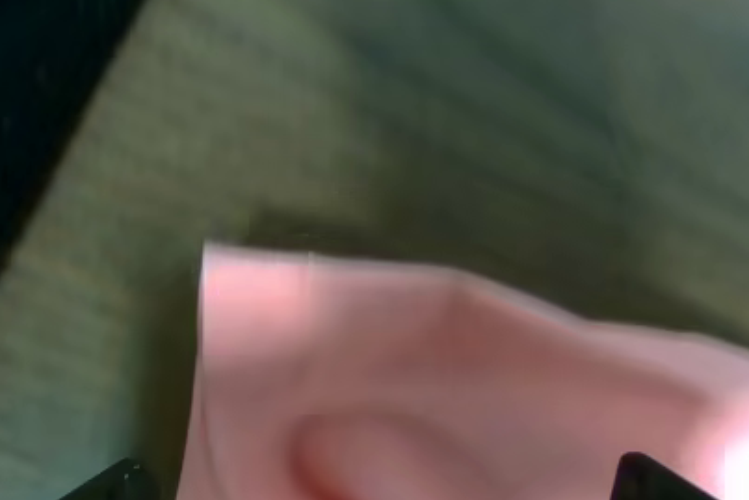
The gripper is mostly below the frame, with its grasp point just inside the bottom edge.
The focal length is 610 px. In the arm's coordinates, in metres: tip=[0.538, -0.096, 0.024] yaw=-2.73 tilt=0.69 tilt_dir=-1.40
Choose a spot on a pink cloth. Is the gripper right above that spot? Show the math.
Pink cloth: at (424, 411)
Spot straight below the gripper: (341, 468)
Gap right in the image ≈ 0.018 m
Gap up in the image ≈ 0.011 m
Image right, in the arm's axes = (cos(yaw), sin(yaw)) = (cos(-2.73), sin(-2.73)) = (-0.916, -0.400)
Image up, in the arm's axes = (-sin(yaw), cos(yaw)) = (0.400, -0.916)
Move = gap right × image right + gap up × image up = 0.018 × (-0.916, -0.400) + 0.011 × (0.400, -0.916) = (-0.012, -0.017) m
Target = tip + move = (0.538, -0.096) + (-0.012, -0.017) = (0.526, -0.113) m
Length of the move = √((-0.012)² + (-0.017)²) = 0.021 m
Lined up (within 0.02 m)? 0.021 ≥ 0.02, so no
